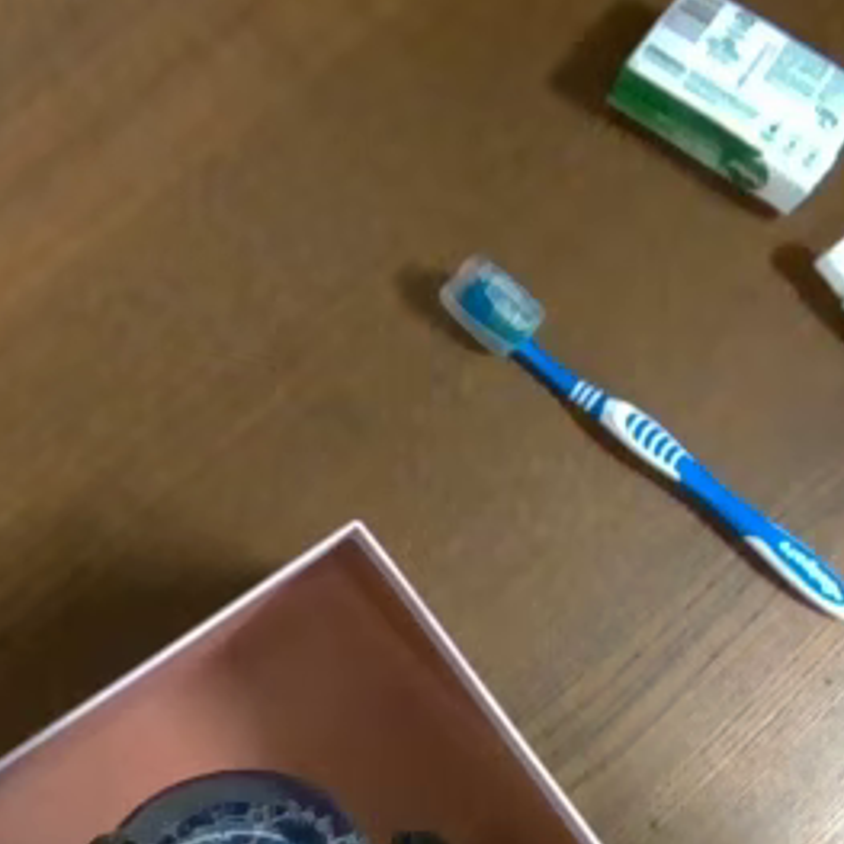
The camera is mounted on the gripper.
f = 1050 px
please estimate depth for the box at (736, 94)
Approximately 39.7 centimeters
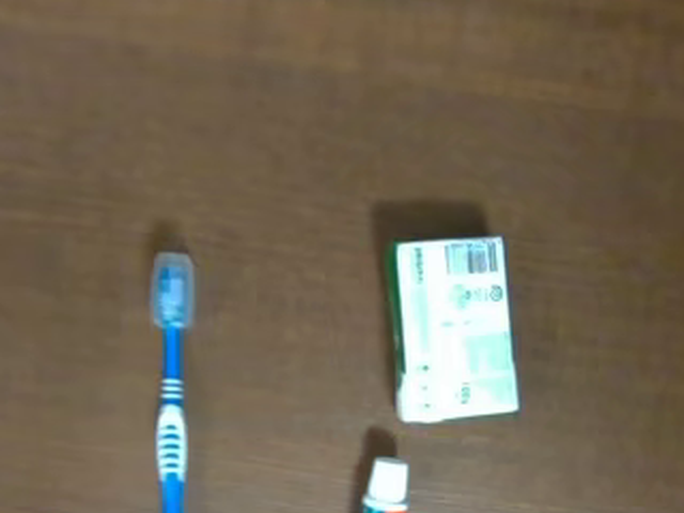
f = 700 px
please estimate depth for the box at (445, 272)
Approximately 33.1 centimeters
